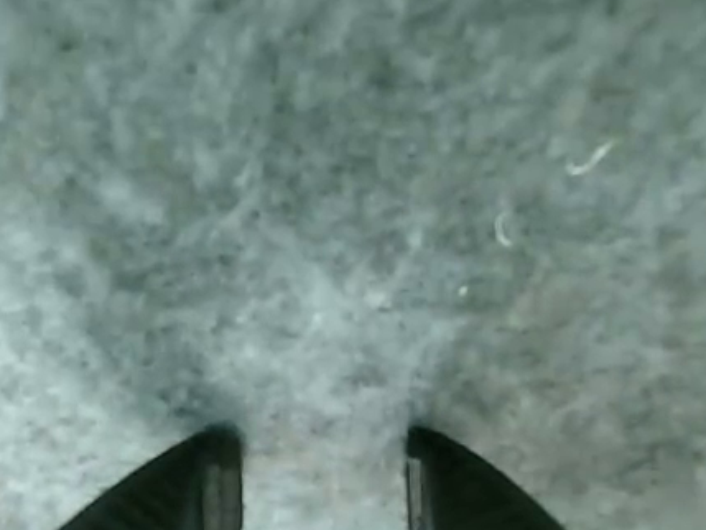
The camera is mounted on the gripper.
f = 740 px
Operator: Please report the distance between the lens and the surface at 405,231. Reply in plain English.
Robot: Close to 11.5 cm.
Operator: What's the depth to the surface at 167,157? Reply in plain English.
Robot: Its depth is about 10.8 cm.
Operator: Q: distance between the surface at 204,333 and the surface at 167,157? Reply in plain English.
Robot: 3.2 cm
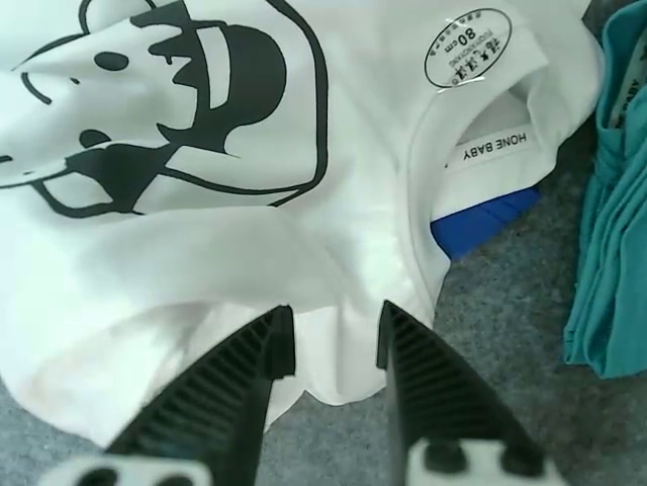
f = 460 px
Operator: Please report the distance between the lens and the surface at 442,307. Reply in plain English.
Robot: Close to 22.1 cm.
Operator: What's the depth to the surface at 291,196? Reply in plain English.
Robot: Its depth is about 17.9 cm.
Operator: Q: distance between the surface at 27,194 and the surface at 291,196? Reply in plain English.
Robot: 8.8 cm
